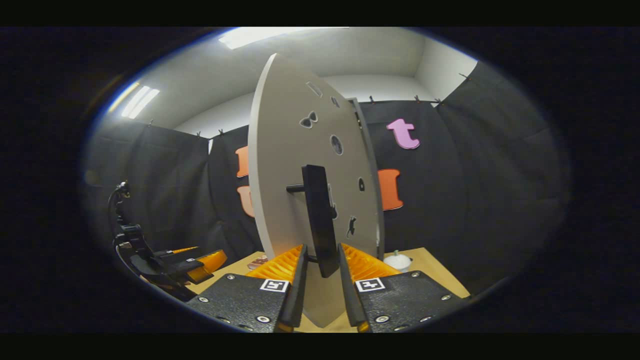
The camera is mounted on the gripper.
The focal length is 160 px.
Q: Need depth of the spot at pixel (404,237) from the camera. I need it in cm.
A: Roughly 85.5 centimeters.
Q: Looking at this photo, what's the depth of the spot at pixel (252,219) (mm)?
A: Roughly 1111 millimeters.
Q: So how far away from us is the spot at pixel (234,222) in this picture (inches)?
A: Roughly 44.3 inches.
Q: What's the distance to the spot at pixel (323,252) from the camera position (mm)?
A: Roughly 136 millimeters.
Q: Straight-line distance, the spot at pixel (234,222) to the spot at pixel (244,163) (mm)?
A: Roughly 552 millimeters.
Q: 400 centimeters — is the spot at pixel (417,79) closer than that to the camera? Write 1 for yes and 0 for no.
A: 1
